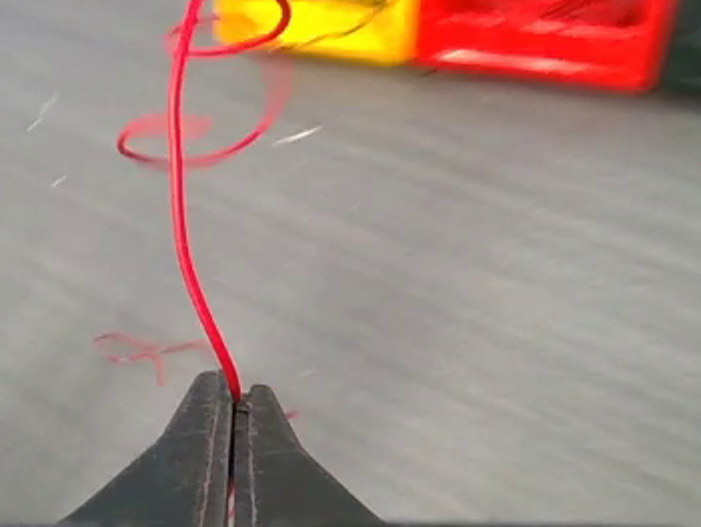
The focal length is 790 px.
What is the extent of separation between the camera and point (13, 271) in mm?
470

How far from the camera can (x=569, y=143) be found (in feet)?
1.413

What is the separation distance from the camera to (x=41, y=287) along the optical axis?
0.461 metres

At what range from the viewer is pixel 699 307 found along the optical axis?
1.252 ft

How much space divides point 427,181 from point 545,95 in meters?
0.079

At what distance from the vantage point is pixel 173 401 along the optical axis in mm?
412

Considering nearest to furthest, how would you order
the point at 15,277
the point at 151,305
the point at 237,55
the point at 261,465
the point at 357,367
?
the point at 261,465
the point at 357,367
the point at 151,305
the point at 15,277
the point at 237,55

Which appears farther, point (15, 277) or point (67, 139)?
point (67, 139)

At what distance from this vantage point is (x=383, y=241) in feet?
1.404

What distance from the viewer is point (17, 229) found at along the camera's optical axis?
1.586 feet

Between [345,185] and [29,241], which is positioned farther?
[29,241]

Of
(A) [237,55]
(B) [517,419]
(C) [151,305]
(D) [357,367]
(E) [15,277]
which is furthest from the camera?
(A) [237,55]

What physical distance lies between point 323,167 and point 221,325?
0.356 ft

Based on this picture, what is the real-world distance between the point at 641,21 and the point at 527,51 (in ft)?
0.174

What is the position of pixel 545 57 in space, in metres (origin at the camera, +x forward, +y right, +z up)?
(0.415, 0.097, 0.103)

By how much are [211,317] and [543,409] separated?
17.5 cm

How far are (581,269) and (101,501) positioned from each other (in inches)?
13.64

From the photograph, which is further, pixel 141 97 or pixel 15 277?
pixel 141 97

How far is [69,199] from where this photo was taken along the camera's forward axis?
484mm

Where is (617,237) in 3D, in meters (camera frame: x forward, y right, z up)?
(0.403, 0.129, 0.012)

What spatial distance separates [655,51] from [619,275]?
107 mm

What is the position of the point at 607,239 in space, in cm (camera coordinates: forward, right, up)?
(40.4, 12.5, 1.1)

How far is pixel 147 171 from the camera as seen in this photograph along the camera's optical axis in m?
0.481
